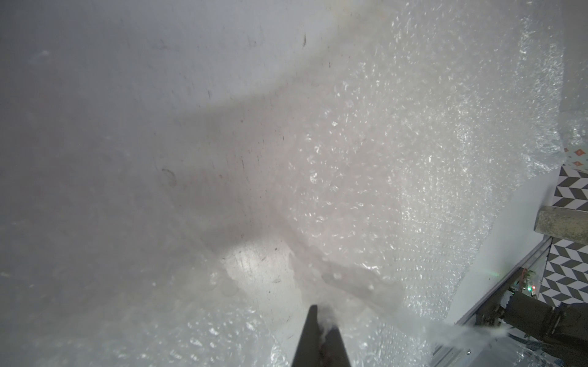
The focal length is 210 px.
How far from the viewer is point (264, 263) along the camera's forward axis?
0.137 metres

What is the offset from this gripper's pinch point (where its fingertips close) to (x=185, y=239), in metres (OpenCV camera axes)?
(-0.061, -0.025, 0.013)

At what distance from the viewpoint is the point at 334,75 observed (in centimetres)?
12.7

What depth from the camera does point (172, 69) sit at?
0.092 m

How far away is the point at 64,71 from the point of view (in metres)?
0.077

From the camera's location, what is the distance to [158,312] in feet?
0.358

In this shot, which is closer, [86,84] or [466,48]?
[86,84]

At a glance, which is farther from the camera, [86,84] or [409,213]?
[409,213]

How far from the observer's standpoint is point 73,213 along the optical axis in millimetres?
85

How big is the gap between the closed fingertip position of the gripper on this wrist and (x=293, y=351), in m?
0.103

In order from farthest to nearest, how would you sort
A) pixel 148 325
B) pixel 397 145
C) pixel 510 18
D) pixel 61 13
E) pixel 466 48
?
pixel 510 18 > pixel 466 48 > pixel 397 145 > pixel 148 325 > pixel 61 13

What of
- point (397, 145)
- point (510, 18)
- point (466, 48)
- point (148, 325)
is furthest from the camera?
point (510, 18)

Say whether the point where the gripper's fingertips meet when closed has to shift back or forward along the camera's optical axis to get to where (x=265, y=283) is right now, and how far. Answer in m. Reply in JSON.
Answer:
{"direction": "forward", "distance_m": 0.045}

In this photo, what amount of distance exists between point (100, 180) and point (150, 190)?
0.018 metres

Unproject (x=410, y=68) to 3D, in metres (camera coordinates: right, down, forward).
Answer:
(0.079, -0.081, 0.148)

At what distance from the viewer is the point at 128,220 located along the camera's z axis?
0.311 ft

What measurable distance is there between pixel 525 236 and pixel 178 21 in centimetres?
64.7

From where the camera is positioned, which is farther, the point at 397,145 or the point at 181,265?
the point at 397,145

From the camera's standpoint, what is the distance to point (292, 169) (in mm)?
127

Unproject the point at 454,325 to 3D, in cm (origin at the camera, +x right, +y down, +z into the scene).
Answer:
(24.3, 20.3, 32.4)

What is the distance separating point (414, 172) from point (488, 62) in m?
0.136

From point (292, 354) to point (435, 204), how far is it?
0.178 m

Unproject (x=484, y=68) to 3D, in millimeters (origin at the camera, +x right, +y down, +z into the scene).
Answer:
(175, -107, 196)

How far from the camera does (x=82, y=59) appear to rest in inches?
3.10

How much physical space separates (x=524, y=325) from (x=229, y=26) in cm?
55.7

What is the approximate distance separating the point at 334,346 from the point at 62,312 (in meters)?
0.117

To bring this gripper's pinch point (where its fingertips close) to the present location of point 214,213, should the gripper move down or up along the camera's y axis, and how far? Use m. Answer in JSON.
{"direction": "up", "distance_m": 0.037}
